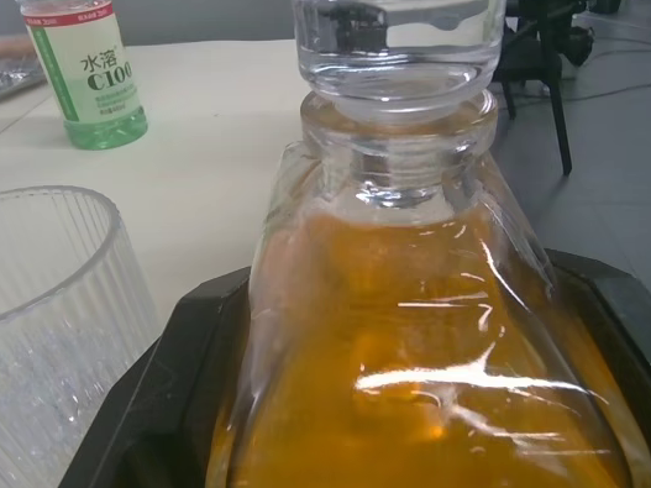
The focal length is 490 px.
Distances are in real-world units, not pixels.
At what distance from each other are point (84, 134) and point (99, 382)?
30.5 centimetres

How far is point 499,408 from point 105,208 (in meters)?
0.123

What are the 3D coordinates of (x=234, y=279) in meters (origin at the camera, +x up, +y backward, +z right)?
(-0.006, -0.085, -0.016)

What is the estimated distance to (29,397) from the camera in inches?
4.99

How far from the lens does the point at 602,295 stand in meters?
0.068

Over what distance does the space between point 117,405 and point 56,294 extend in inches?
2.67

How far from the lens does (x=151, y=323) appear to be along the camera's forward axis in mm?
154

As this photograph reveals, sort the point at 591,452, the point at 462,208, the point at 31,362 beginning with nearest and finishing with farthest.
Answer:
the point at 591,452
the point at 462,208
the point at 31,362

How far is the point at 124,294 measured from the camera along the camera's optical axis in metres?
0.138

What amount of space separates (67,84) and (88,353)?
306 millimetres

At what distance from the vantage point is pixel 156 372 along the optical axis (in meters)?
0.064

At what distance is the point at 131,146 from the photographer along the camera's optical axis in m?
0.396

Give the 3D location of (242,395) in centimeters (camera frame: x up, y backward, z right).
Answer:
(-2.0, -6.5, -1.1)

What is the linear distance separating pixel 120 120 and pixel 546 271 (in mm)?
385

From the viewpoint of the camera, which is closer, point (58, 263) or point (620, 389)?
point (620, 389)

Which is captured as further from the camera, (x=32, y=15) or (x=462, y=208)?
(x=32, y=15)

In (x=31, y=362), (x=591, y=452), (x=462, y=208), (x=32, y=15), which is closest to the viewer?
(x=591, y=452)

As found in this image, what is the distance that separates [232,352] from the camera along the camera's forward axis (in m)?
0.068

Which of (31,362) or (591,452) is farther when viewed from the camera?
(31,362)

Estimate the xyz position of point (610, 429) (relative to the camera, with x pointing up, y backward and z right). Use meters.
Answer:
(-0.023, -0.060, 0.036)

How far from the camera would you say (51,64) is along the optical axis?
36.1 cm

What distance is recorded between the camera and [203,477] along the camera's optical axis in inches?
2.45

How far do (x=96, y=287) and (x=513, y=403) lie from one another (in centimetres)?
10.6
